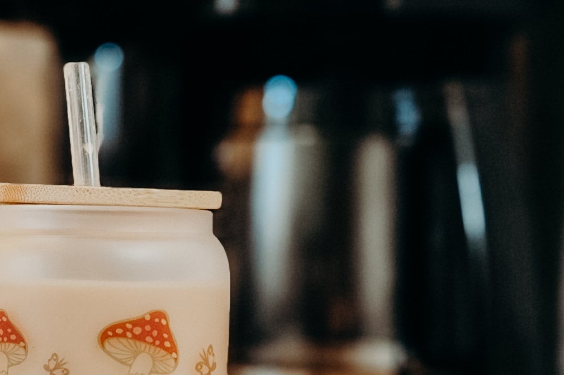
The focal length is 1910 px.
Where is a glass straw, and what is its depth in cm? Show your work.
Location: (81, 122)
Opposite edges: (76, 64), (88, 184)
Size in the image = √((88 − 76)² + (184 − 64)²) = 121 px
Physical size ≈ 3.4 cm
Depth = focal length × physical size / size in the image = 1910 × 3.4 / 121 = 53.7 cm
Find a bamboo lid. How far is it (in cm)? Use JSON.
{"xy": [94, 196], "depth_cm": 51.5}
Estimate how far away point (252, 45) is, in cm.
77.8
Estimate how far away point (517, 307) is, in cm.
75.4
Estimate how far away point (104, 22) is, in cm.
77.5
